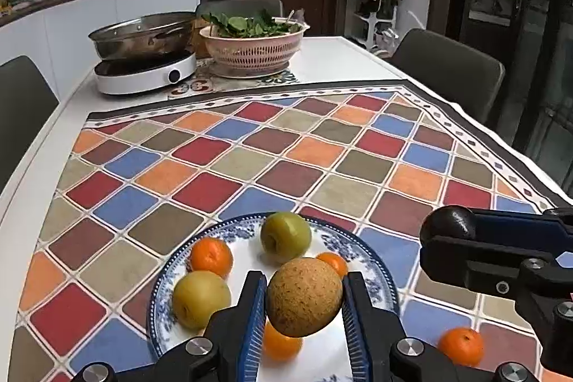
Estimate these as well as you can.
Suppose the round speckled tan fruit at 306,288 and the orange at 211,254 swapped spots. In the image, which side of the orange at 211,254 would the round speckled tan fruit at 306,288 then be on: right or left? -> Left.
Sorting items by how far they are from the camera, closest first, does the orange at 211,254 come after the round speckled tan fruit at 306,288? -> Yes.
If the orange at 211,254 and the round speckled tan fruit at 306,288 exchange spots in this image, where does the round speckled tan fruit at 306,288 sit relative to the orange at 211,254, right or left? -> Left.
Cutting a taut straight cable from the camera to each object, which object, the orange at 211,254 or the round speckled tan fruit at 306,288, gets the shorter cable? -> The round speckled tan fruit.
